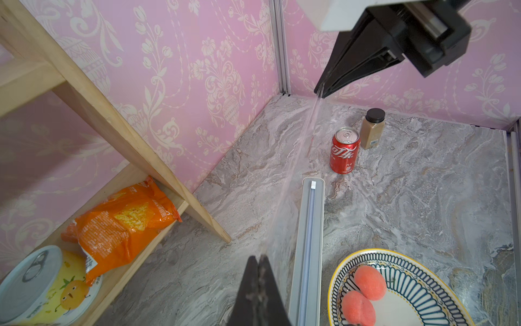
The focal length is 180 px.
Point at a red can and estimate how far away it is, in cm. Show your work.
Pixel: (346, 138)
Edges: (340, 173), (348, 127)
Size in pixels = sqrt((348 - 340)^2 + (173 - 127)^2) = 47 px
Real size ≈ 11.9 cm
Distance = focal length * real size / size in pixels = 180 * 11.9 / 47 = 45.6 cm
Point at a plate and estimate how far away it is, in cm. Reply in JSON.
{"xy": [418, 301], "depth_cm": 31.9}
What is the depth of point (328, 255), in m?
0.40
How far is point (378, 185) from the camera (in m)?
0.47
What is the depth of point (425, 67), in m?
0.15
